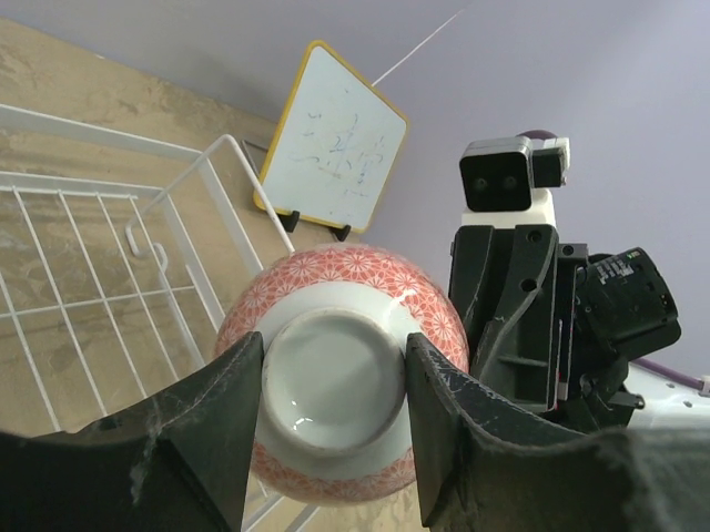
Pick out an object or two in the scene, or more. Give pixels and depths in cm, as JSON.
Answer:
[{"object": "red bowl", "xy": [333, 443], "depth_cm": 13.8}]

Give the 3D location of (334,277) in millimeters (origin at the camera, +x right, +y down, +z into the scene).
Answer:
(-10, 3, 166)

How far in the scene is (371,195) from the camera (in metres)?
0.747

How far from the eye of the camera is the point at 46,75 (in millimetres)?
396

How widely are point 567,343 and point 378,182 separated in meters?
0.546

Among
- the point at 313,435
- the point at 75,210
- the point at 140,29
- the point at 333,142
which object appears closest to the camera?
the point at 313,435

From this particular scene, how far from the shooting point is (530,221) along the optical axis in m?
0.269

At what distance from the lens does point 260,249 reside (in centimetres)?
53.1

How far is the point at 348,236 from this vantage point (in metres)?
0.770

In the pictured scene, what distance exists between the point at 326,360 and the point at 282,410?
21 mm

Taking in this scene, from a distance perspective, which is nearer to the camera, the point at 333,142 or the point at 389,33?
the point at 333,142

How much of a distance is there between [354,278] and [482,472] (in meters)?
0.107

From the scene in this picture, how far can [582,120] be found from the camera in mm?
673

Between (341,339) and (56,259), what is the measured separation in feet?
0.905

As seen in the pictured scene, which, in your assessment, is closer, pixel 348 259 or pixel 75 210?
pixel 348 259

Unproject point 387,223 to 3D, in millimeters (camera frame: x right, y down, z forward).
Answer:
(52, -89, 826)

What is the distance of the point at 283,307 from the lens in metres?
0.159

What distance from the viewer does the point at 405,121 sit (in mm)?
733
